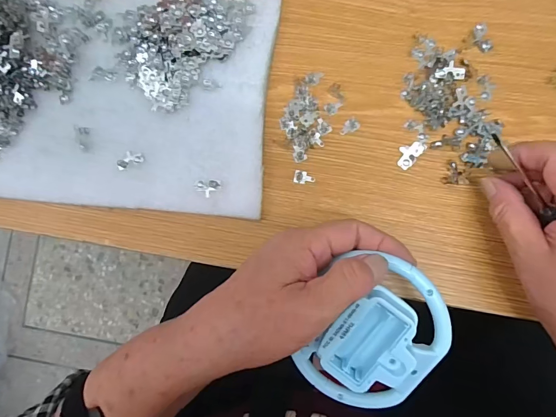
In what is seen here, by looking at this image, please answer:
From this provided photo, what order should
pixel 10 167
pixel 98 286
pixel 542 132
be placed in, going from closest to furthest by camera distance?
1. pixel 542 132
2. pixel 10 167
3. pixel 98 286

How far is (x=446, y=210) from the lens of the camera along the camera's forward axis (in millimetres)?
276

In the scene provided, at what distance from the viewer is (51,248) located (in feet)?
3.62

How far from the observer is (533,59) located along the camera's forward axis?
283 millimetres

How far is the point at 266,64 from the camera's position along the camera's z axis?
0.30 m

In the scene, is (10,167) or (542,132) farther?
(10,167)

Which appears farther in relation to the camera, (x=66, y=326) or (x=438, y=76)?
(x=66, y=326)

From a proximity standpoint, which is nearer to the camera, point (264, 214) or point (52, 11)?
point (264, 214)

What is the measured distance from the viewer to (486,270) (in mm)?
271

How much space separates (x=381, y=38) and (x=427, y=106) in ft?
0.22

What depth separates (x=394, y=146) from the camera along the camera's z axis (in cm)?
28.5

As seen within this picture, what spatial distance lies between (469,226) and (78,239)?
1.009ft

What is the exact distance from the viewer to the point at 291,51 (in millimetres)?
300

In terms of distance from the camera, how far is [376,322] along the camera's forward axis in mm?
233

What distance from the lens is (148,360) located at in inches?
8.38

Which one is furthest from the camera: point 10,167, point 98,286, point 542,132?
point 98,286

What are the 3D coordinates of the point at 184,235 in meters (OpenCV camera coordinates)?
(-0.073, 0.021, 0.289)

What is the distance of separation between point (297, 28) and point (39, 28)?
215mm

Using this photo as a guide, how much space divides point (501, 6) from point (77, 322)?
3.960 feet

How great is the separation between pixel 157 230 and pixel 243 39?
0.17 meters

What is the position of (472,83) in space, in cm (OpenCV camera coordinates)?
(15.1, -9.7, 28.7)

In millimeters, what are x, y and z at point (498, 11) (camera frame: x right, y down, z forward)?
(175, -156, 293)

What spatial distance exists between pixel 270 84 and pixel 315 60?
1.65 inches
